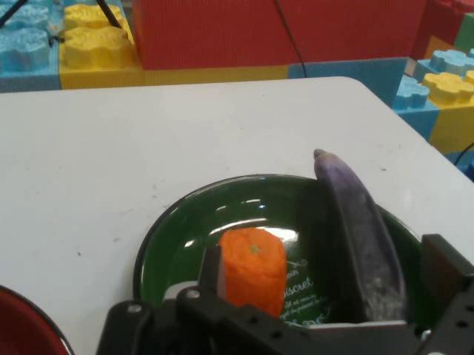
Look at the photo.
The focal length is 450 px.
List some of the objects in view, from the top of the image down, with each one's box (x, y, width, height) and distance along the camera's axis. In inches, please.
1. red toy block: [133, 0, 166, 70]; 33.3 in
2. red toy block: [411, 0, 63, 59]; 81.7 in
3. red toy block: [280, 0, 147, 62]; 36.4 in
4. yellow toy block: [59, 4, 85, 85]; 34.0 in
5. blue toy block: [0, 28, 61, 64]; 32.5 in
6. yellow toy block: [424, 36, 39, 23]; 84.0 in
7. blue toy block: [413, 50, 61, 32]; 52.6 in
8. blue toy block: [288, 58, 119, 48]; 40.9 in
9. yellow toy block: [144, 65, 145, 20]; 37.4 in
10. yellow toy block: [423, 71, 51, 83]; 48.2 in
11. blue toy block: [393, 75, 47, 66]; 45.2 in
12. green bowl: [133, 175, 308, 152]; 15.9 in
13. orange carrot: [219, 228, 68, 89]; 11.9 in
14. red bowl: [0, 286, 73, 69]; 10.5 in

